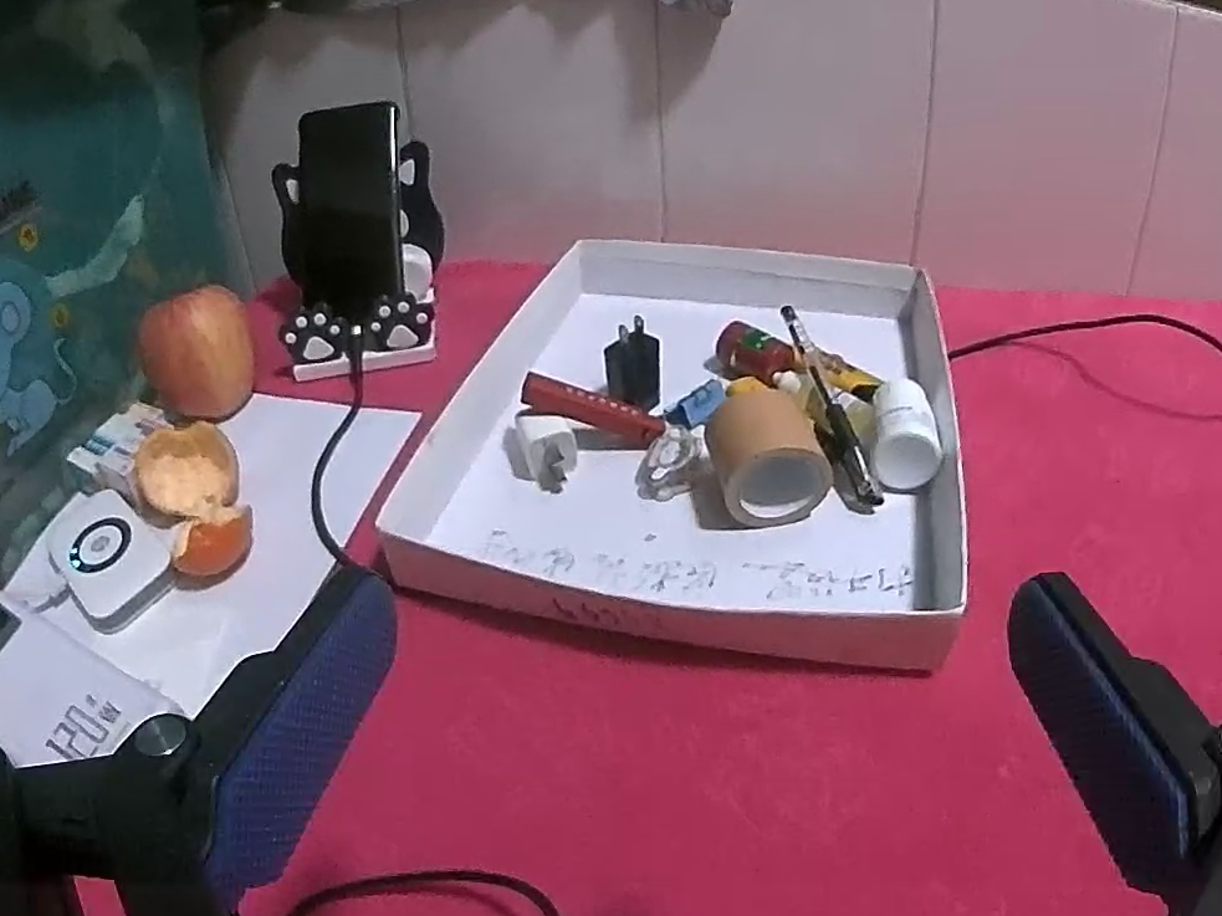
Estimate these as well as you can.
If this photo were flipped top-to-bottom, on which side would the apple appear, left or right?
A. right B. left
B. left
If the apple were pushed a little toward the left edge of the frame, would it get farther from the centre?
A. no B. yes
B. yes
